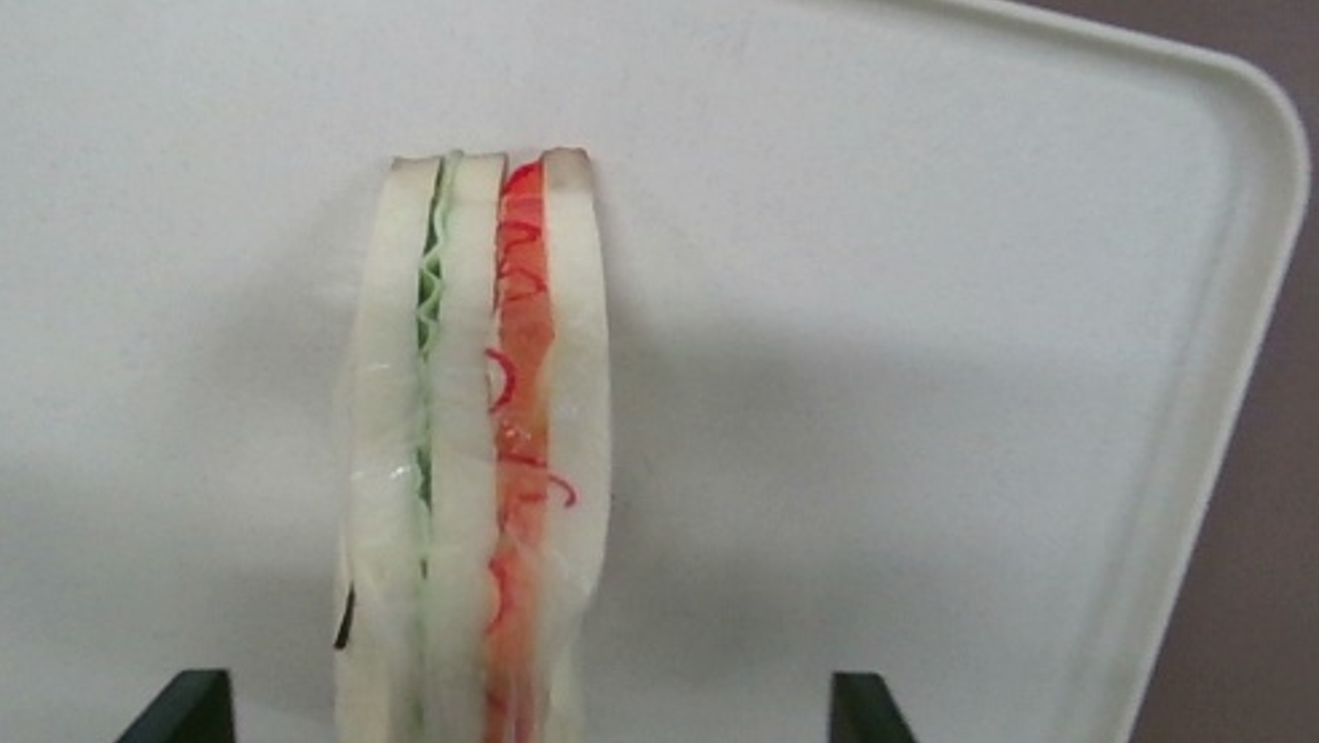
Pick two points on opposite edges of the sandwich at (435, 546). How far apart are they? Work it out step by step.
Physical size ≈ 4.7 cm
Endpoints: (339, 541), (604, 557)
Size in pixels = √((604 - 339)² + (557 - 541)²) = 265 px
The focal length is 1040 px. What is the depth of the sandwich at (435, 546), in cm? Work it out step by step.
Distance = focal length × physical size / size in pixels = 1040 × 4.7 / 265 = 18.4 cm
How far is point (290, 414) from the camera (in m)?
0.253
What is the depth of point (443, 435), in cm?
19.2
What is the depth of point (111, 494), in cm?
25.3
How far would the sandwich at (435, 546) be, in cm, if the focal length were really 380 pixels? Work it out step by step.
Distance = focal length × physical size / size in pixels = 380 × 4.7 / 265 = 6.7 cm
